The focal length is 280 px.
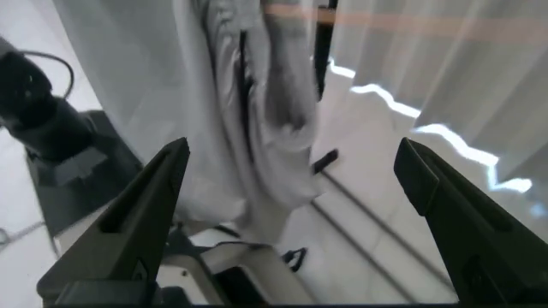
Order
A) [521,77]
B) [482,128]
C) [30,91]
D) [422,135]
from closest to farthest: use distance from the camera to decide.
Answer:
[30,91] → [521,77] → [482,128] → [422,135]

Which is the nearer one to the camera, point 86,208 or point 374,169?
point 86,208

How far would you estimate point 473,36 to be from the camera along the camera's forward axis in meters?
1.009

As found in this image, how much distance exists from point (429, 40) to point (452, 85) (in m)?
0.214

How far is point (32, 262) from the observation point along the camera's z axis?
3.413 ft

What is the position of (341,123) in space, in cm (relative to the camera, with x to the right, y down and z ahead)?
(35.9, -15.4, 142.7)

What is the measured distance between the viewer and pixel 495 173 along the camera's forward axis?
47.01 inches

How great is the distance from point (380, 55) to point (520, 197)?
0.879 m

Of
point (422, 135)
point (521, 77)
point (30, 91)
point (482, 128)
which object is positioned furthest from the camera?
point (422, 135)

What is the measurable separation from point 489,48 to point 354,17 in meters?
0.616

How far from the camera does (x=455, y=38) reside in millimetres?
1068

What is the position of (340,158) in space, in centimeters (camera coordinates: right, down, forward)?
(32.1, 2.4, 129.5)

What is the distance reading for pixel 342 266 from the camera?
3.298ft

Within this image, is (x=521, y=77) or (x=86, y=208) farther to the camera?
(x=521, y=77)

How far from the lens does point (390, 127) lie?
1390 millimetres

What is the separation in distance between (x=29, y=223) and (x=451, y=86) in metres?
1.866

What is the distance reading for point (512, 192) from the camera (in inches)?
45.39

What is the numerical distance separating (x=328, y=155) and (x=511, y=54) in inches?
29.53

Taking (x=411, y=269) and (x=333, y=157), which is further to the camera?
(x=333, y=157)

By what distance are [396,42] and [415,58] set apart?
0.402ft

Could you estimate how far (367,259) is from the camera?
1.015 metres

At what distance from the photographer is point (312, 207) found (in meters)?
1.143

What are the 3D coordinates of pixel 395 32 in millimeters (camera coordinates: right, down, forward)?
(575, -561, 1278)
